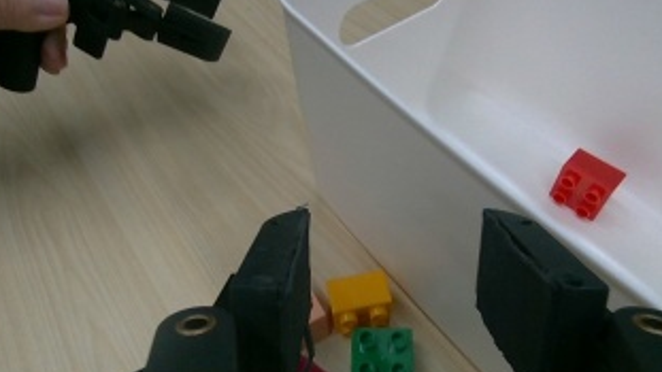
- To drag the white bin near (629, 60) toward the centre of the photo, which way should it be pulled, right or left?
- left
- Reading the photo left to right like a line of English text, do you come to the red block near (588, 179) before or after the photo's centre?
- after
- The white bin near (629, 60) would end up on which side, right or left, if the picture were turned through 360°?
- right
